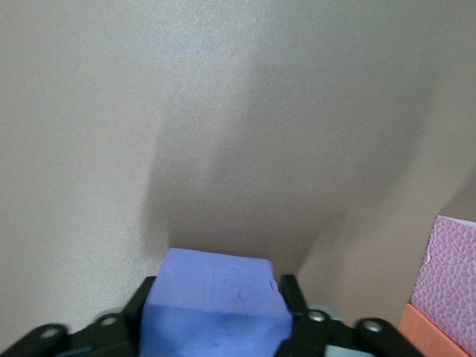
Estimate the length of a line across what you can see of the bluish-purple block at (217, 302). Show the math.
Real size ≈ 5.7 cm
Edges: (146, 302), (283, 302)
Size in pixels = 283 - 146 = 137 px
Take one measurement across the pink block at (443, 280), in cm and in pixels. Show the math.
Real size ≈ 6.4 cm
Edges: (443, 216), (443, 332)
Size in pixels = 332 - 216 = 116 px
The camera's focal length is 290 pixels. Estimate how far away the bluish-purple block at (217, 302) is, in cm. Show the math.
Distance from the camera = focal length · real size / size in pixels = 290 · 5.7 / 137 = 12.1 cm
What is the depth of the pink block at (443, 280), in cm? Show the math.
Distance from the camera = focal length · real size / size in pixels = 290 · 6.4 / 116 = 16.0 cm
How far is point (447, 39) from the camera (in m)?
0.164
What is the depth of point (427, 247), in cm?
18.0
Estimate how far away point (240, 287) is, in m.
0.132
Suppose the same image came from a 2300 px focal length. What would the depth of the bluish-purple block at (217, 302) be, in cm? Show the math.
Distance from the camera = focal length · real size / size in pixels = 2300 · 5.7 / 137 = 95.7 cm
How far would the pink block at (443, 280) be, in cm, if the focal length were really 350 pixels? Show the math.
Distance from the camera = focal length · real size / size in pixels = 350 · 6.4 / 116 = 19.3 cm
